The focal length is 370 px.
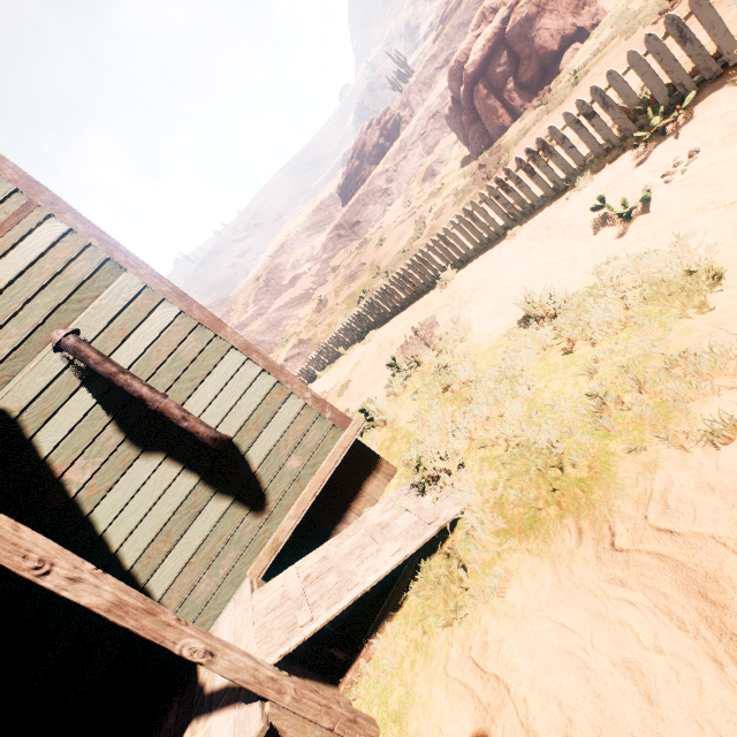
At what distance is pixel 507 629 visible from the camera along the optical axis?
7.75ft

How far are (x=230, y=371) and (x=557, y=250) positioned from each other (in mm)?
4806

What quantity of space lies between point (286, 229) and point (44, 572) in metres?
76.5

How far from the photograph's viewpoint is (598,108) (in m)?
7.40

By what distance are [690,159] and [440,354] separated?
3885 millimetres

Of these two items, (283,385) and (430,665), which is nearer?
(430,665)

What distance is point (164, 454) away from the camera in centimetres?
388

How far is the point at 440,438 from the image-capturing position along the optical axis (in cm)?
450

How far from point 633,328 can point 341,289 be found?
2586 cm

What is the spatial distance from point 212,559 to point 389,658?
7.07 ft

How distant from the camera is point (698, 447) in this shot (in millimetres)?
2150

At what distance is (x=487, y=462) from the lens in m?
3.54

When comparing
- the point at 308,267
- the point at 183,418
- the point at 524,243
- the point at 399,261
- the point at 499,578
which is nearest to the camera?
the point at 499,578

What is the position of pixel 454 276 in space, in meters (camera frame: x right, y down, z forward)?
(2.14, -2.28, 9.19)

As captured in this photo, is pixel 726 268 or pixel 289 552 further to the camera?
pixel 289 552

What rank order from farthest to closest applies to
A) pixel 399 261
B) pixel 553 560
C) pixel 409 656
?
1. pixel 399 261
2. pixel 409 656
3. pixel 553 560

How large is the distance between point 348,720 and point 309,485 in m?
2.13

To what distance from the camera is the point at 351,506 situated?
15.2ft

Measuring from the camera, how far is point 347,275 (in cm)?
2895

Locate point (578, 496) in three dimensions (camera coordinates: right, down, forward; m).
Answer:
(1.45, 0.89, 2.55)

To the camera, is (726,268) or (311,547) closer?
(726,268)

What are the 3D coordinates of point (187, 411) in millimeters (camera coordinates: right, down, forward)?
(-1801, 429, 3658)

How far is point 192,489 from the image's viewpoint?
3.96 metres
